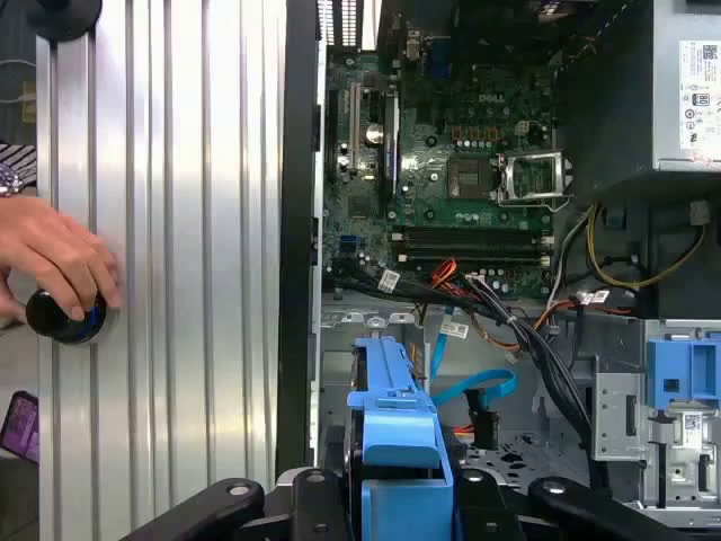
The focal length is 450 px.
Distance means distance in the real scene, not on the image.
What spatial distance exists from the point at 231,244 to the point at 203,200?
0.05 m

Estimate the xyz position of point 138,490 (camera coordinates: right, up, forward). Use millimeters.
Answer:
(-227, -222, 457)

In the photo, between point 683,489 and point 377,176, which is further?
point 377,176

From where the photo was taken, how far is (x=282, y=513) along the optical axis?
4.13 inches

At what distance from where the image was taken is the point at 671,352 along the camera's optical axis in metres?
0.29

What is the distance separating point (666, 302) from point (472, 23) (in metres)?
0.32

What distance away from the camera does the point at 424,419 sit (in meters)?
0.11

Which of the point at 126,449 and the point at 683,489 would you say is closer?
the point at 683,489

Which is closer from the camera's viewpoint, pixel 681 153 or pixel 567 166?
pixel 681 153

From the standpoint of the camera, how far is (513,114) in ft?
1.48

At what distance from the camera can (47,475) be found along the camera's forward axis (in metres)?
0.45

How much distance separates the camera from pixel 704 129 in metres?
0.31

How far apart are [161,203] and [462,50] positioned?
0.33 metres

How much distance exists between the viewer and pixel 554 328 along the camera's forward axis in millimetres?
417

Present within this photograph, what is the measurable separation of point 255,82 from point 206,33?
0.240 ft

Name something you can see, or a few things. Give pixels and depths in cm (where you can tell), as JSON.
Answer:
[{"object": "motherboard", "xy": [473, 169], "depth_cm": 44.9}, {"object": "thin red wire", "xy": [443, 272]}, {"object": "ribbed table", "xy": [170, 224], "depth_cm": 46.1}, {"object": "blue cable", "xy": [492, 390]}]

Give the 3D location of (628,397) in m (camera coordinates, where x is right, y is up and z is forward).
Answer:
(0.186, -0.084, 0.304)

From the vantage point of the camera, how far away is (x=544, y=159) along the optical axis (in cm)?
45.1
